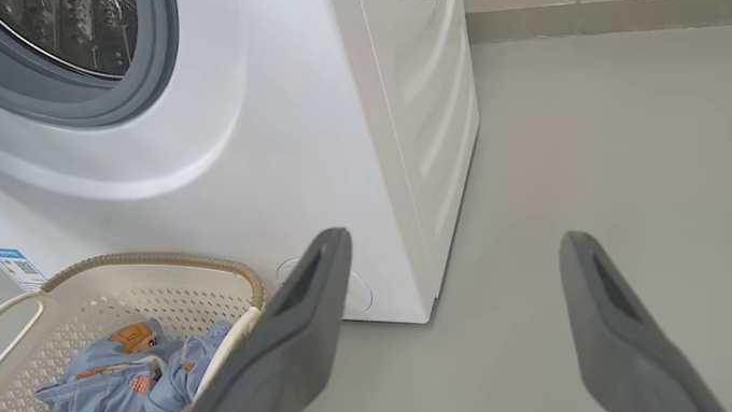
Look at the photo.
1. Find the depth of the point at (717,55).
(A) 19.3 centimeters (B) 31.7 centimeters (C) 85.3 centimeters (D) 52.0 centimeters
(C) 85.3 centimeters
2. Between the point at (503,264) and the point at (717,55), how far is it?
(A) 129.5 centimeters (B) 60.7 centimeters
(B) 60.7 centimeters
3. How far does the camera sit from the point at (503,264)?
(A) 29.5 centimeters (B) 13.5 centimeters (C) 6.2 centimeters (D) 64.2 centimeters
(D) 64.2 centimeters
4. How far is it from the point at (85,37) over to the point at (708,306)?
(A) 34.0 centimeters (B) 71.3 centimeters (C) 7.7 centimeters (D) 16.2 centimeters
(B) 71.3 centimeters
5. Please report the distance between the lens and the point at (533,281).
(A) 193.6 centimeters (B) 60.9 centimeters (C) 131.7 centimeters (D) 89.5 centimeters
(B) 60.9 centimeters
6. Tell me how far into the scene the point at (487,243) sits, measured from the camera.
(A) 33.3 centimeters (B) 67.5 centimeters
(B) 67.5 centimeters
